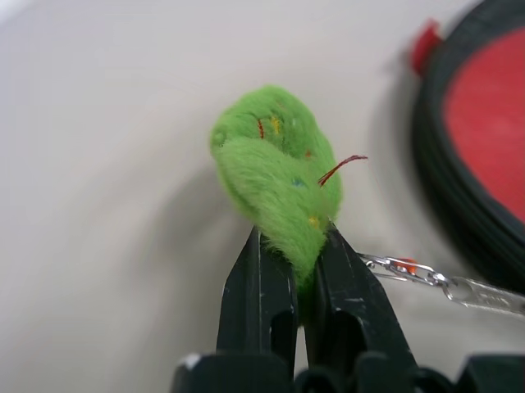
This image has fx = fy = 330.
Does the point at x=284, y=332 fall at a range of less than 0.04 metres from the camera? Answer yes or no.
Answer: no
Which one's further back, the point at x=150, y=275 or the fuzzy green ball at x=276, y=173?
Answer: point at x=150, y=275
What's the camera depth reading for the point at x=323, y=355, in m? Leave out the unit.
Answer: 0.067
